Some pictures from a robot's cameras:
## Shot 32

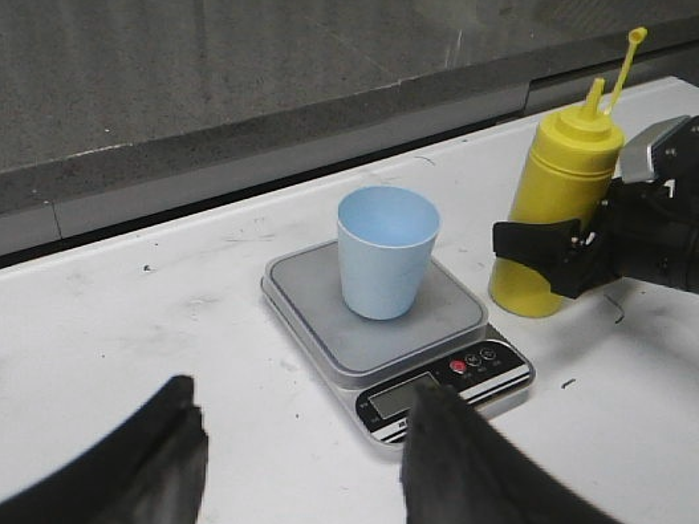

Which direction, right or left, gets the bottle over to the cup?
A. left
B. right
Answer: A
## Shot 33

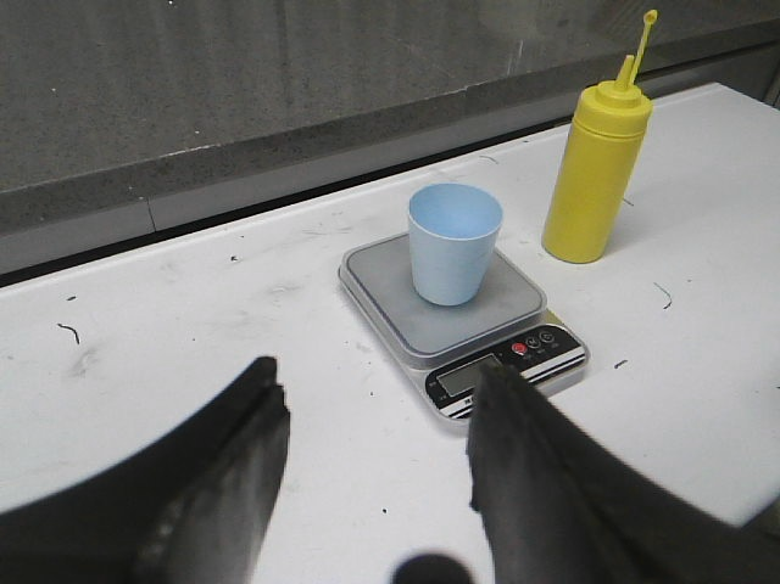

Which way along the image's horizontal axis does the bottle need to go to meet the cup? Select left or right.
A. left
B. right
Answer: A
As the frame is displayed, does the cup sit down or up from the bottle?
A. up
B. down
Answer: B
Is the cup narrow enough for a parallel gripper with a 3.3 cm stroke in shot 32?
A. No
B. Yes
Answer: A
